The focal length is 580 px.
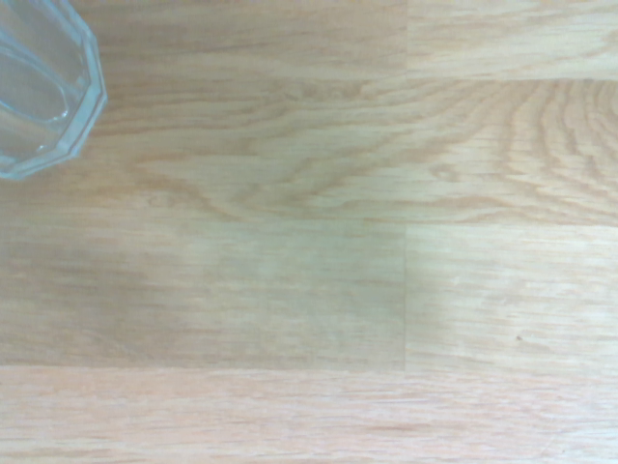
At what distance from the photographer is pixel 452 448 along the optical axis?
203 mm

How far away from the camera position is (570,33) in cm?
21.0

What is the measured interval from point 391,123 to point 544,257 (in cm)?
7.1

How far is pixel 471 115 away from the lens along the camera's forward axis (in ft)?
0.69

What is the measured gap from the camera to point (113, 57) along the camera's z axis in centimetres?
21.3

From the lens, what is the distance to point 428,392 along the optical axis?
20.4 cm

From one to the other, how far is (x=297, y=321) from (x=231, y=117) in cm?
7.7

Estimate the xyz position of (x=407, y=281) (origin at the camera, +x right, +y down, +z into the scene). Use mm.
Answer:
(34, 19, 206)

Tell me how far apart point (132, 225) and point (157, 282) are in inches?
0.88

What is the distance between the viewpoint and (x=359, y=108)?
0.688ft

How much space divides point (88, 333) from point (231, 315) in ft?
0.17

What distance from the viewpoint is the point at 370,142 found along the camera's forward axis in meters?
0.21

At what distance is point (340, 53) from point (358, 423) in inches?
5.15

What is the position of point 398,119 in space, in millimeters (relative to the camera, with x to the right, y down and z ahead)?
(31, -38, 209)

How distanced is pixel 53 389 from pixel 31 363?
0.01 meters

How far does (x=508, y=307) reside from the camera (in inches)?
8.07

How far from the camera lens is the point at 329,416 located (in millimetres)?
204

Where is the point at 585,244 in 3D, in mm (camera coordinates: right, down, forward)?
(96, 6, 206)
